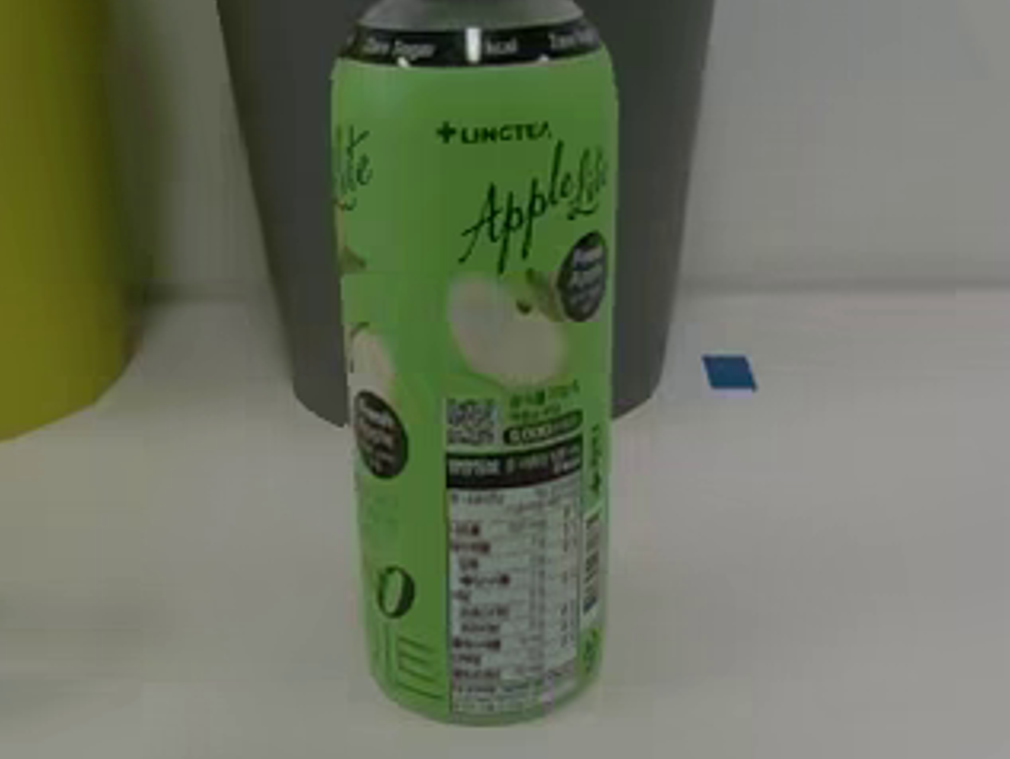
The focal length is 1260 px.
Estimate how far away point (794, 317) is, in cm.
59.9
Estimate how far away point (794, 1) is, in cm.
56.2
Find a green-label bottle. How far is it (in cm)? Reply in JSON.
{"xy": [473, 145], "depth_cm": 25.4}
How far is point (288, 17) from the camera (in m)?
0.407
